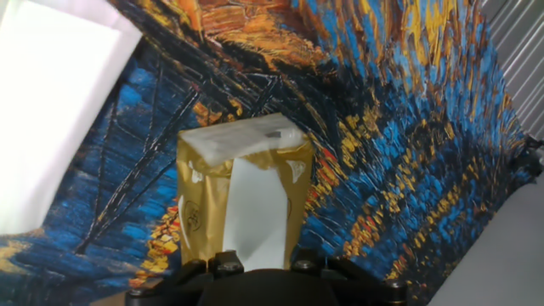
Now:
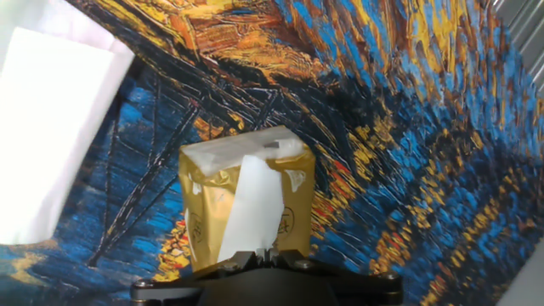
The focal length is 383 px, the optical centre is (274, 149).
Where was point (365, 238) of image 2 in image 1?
[343, 222]
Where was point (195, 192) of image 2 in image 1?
[195, 180]
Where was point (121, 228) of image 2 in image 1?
[112, 214]
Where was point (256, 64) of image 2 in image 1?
[259, 49]
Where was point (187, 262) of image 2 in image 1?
[176, 247]
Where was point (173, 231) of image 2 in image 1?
[164, 217]
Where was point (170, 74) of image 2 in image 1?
[173, 55]
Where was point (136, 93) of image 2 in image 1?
[137, 75]
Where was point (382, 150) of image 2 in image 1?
[368, 139]
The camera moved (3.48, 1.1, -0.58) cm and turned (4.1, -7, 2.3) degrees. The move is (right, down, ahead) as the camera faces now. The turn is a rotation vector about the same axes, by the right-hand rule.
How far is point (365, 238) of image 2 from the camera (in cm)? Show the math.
In image 1: (343, 222)
Lens distortion: small
Without the rotation = (343, 222) rotated by (-4.1, 7, -2.3) degrees = (398, 250)
Disparity in x = 398 - 365 = 33 px
Pixels from centre = 398 - 274 = 124 px
Depth = (focal length * move right - pixels from centre * move ahead) / disparity = (383 * 3.48 - 124 * (-0.58)) / 33 = (1332.84 - (-71.92)) / 33 = 1404.76 / 33 = 42.6 cm
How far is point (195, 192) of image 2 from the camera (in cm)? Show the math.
In image 1: (195, 180)
Lens distortion: small
Without the rotation = (195, 180) rotated by (-4.1, 7, -2.3) degrees = (244, 209)
Disparity in x = 244 - 195 = 49 px
Pixels from centre = 244 - 274 = -30 px
Depth = (focal length * move right - pixels from centre * move ahead) / disparity = (383 * 3.48 - (-30) * (-0.58)) / 49 = (1332.84 - 17.4) / 49 = 1315.44 / 49 = 26.8 cm
